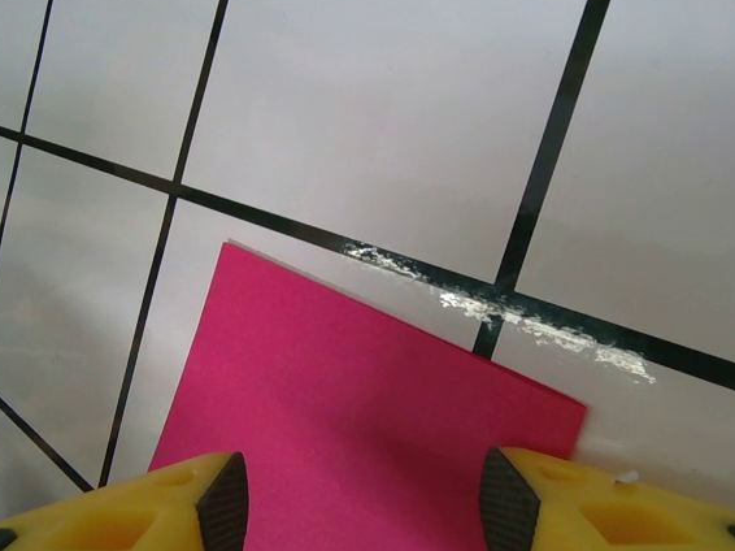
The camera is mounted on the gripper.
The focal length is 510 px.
the surface at (185, 202) distance from the surface at (316, 547):
9.6 cm
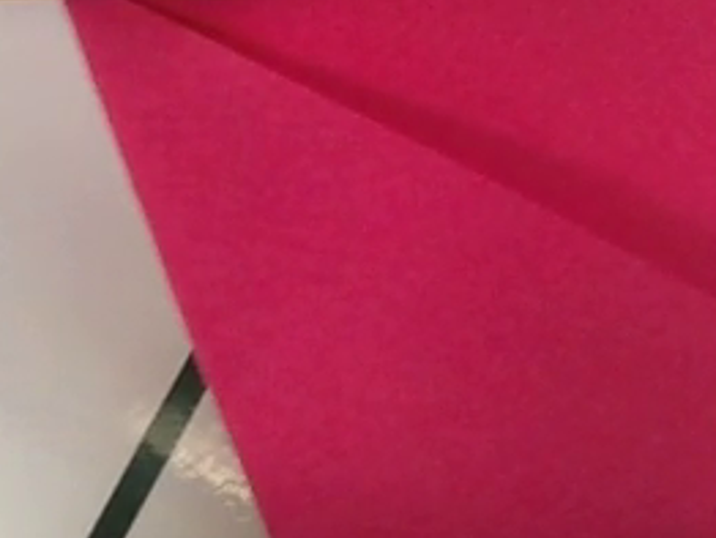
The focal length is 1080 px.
the surface at (654, 301) distance from the surface at (561, 334):
1.1 cm
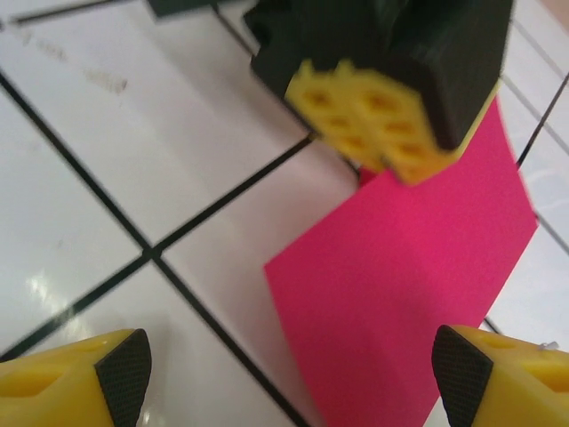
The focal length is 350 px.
the surface at (101, 205) distance from the surface at (348, 124):
8.5 cm
